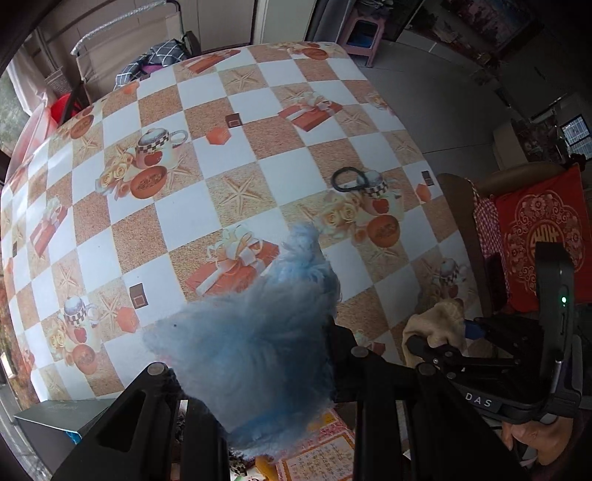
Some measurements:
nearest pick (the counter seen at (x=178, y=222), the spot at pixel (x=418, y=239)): counter seen at (x=178, y=222)
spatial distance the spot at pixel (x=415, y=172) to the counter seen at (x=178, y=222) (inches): 13.2
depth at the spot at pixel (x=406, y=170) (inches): 11.5
